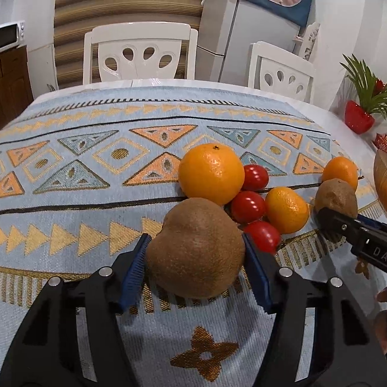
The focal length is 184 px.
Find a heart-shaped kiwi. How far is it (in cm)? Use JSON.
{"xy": [195, 253], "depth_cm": 8.3}
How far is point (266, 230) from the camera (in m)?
0.124
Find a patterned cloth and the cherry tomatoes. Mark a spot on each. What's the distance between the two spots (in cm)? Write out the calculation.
Patterned cloth: pixel (75, 178), depth ~ 15.3 cm
Cherry tomatoes: pixel (248, 206), depth ~ 14.2 cm
Gap across the image ~ 16.2 cm
Depth gap = 15.3 - 14.2 = 1.1 cm
Total distance = sqrt(gap across the image**2 + depth gap**2) = sqrt(16.2**2 + 1.1**2) = 16.2 cm
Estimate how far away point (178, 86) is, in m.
0.367
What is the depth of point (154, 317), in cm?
9.6
